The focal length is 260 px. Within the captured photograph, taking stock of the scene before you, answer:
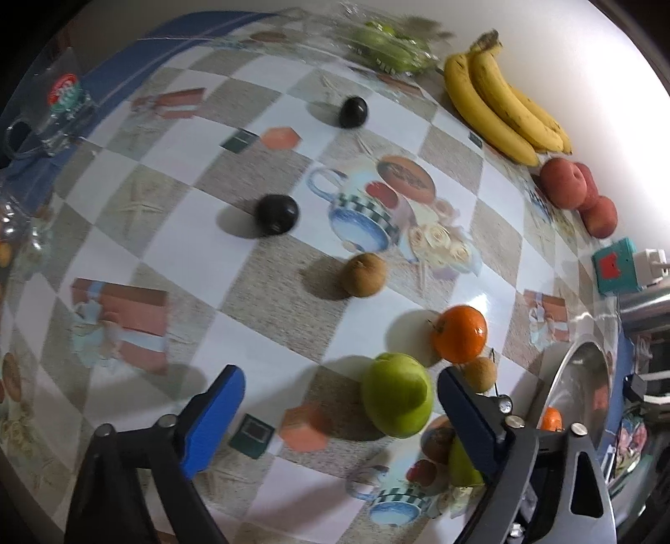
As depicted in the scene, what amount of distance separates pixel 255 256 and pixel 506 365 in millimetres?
207

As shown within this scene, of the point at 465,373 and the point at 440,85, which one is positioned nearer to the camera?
the point at 465,373

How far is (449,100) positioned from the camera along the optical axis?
0.237 m

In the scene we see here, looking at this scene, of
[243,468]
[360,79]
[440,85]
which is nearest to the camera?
[243,468]

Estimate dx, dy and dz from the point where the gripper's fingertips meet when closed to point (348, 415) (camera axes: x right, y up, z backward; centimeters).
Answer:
(0.5, -3.7, -1.0)

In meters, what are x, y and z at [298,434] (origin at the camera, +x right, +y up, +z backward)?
(-0.023, -0.080, -0.131)

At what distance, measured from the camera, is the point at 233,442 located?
12.1 cm

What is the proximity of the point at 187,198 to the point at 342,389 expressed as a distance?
16.0cm

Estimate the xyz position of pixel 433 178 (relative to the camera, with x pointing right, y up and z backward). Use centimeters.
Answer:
(7.9, 9.9, -19.2)

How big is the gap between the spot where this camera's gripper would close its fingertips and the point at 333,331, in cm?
2.3

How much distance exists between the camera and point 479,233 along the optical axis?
19.2 cm

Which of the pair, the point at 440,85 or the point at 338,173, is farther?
the point at 440,85

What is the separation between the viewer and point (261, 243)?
150mm

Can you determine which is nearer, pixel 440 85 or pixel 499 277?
pixel 499 277

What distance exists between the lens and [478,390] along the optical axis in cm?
14.7

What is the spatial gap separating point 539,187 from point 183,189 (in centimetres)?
39.7

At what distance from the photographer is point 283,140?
168 mm

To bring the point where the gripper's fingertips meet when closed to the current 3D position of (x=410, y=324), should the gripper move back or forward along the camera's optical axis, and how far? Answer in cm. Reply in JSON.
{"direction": "forward", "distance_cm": 3.1}

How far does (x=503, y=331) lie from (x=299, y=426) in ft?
0.560

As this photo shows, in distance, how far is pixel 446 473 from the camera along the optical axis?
0.144m

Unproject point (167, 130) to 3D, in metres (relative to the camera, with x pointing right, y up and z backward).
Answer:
(-0.146, 0.139, -0.148)

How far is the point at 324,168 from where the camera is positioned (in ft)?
0.558

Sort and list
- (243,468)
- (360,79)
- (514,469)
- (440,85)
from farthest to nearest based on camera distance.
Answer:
(440,85), (360,79), (243,468), (514,469)

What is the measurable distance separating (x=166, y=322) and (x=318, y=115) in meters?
0.196

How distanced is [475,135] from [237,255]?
28.4 centimetres

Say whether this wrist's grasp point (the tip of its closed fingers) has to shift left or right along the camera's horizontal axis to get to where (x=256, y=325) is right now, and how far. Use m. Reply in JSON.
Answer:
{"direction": "left", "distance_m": 0.046}

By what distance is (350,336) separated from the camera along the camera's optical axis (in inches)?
5.95
